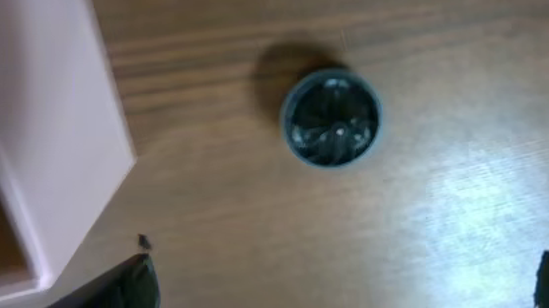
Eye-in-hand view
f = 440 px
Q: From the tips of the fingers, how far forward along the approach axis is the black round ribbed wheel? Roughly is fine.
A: 13 cm in the pointing direction.
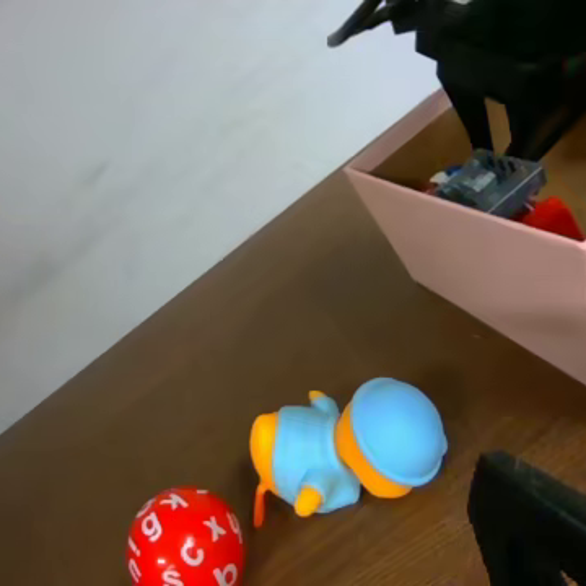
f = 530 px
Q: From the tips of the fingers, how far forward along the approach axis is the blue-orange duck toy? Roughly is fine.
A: 14 cm in the pointing direction.
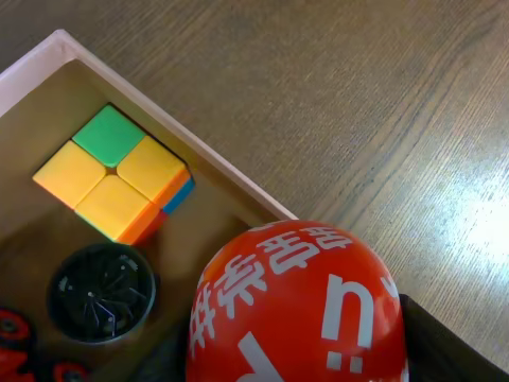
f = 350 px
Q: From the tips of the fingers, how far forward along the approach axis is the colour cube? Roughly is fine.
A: 8 cm in the pointing direction.
